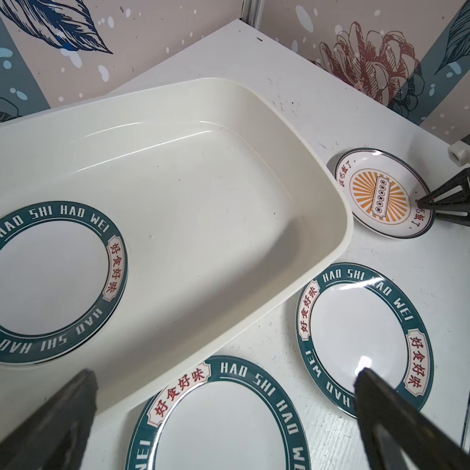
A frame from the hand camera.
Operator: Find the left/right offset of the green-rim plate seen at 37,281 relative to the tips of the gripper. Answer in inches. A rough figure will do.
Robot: 9 to the left
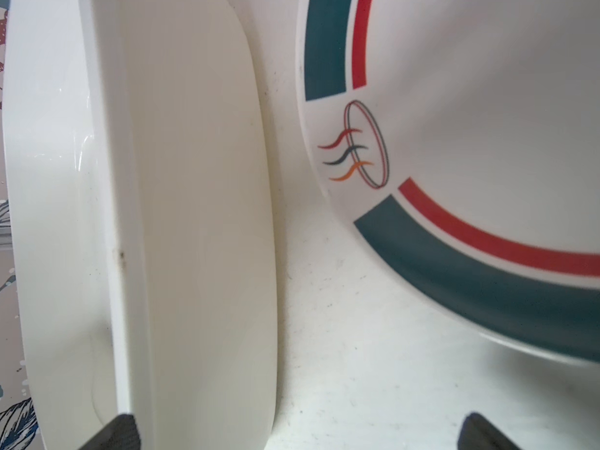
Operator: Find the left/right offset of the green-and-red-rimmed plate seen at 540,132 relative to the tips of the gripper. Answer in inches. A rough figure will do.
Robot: 3 to the right
